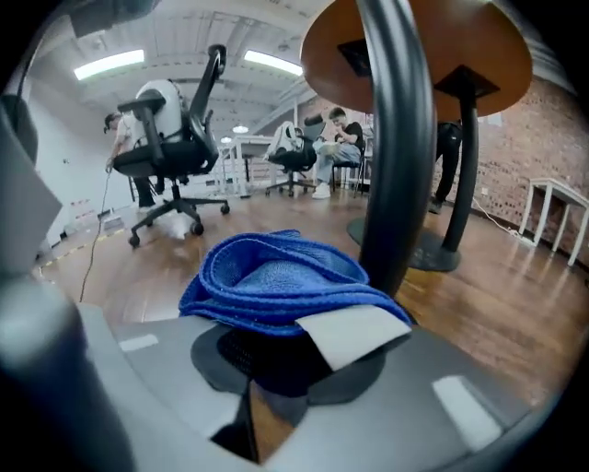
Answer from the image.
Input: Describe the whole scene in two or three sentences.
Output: A wide-angle view from near floor level shows a bright room with a wooden floor, a brick wall on the right and ceiling lights overhead. A folded blue cloth is at the gripper in the foreground, next to the dark posts under round brown tabletops. Office chairs, white tables and a few people are in the background.
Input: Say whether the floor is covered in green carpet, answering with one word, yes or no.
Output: No
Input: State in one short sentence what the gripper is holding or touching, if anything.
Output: The gripper is holding or touching a folded blue cloth with a pale tag-like piece on it.
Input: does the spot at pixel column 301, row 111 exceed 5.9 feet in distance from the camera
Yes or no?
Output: Yes.
